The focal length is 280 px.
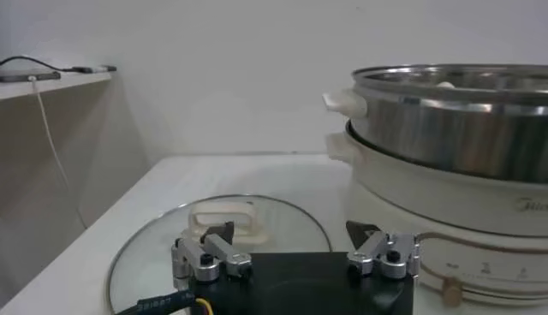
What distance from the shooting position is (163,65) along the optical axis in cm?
63.8

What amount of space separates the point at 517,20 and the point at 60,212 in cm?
121.1

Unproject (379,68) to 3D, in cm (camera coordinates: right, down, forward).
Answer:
(16.1, -14.4, 43.7)

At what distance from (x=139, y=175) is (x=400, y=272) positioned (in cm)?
72.4

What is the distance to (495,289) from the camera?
270mm

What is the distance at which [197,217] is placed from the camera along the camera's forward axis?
35.8cm

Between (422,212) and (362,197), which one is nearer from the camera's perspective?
(422,212)

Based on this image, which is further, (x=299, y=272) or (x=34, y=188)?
(x=34, y=188)

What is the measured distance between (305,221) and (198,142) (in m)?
0.385

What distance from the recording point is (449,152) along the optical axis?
246mm

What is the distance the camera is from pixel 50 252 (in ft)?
2.758

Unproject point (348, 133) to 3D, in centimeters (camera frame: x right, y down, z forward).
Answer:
(9.2, -3.5, 36.2)

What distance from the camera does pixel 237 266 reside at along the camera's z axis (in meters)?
0.151

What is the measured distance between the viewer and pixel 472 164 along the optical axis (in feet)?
0.782

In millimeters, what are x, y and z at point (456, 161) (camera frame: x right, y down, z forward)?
(158, 1, 244)

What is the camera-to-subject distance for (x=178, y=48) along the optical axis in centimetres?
62.4

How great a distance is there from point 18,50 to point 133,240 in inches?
22.89

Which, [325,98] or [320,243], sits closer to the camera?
[325,98]

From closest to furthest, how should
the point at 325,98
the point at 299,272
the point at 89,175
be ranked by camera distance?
the point at 299,272
the point at 325,98
the point at 89,175

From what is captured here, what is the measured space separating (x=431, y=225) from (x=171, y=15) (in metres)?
0.624

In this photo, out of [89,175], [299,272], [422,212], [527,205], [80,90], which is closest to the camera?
[299,272]

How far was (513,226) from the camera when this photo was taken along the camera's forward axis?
25.0cm

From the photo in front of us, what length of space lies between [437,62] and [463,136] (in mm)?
469
